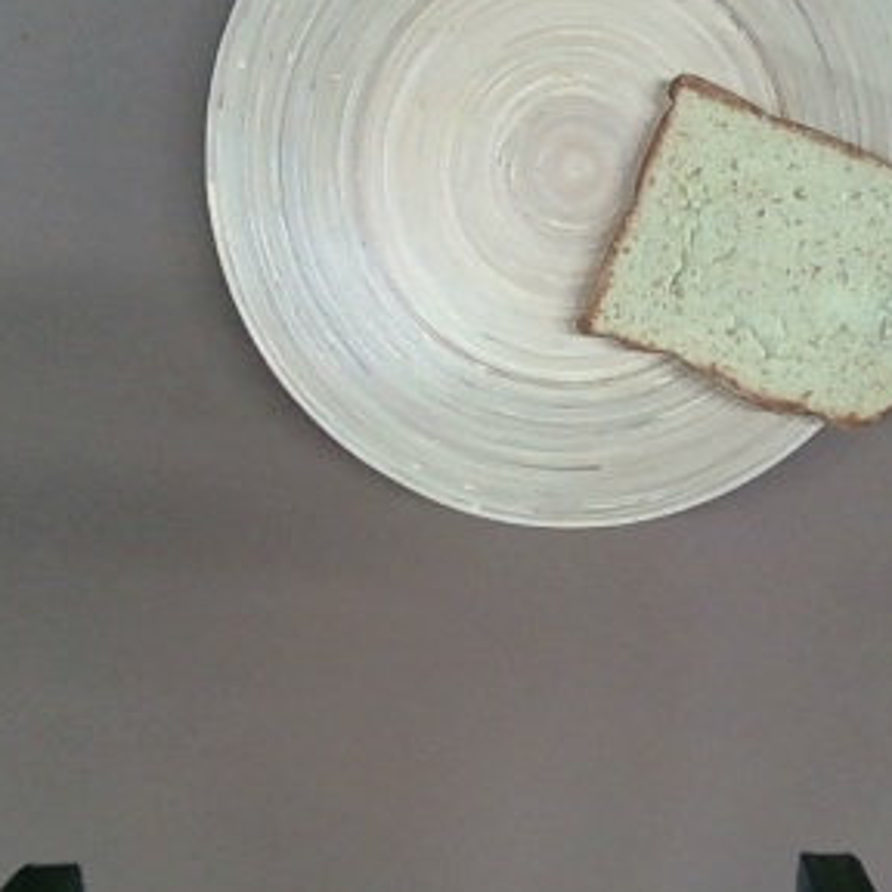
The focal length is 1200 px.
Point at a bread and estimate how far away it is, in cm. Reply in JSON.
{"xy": [778, 258], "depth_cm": 49.3}
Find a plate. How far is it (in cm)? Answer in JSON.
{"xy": [463, 26], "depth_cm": 50.2}
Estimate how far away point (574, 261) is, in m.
0.531
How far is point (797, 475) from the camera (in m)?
0.563
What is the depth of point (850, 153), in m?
0.479
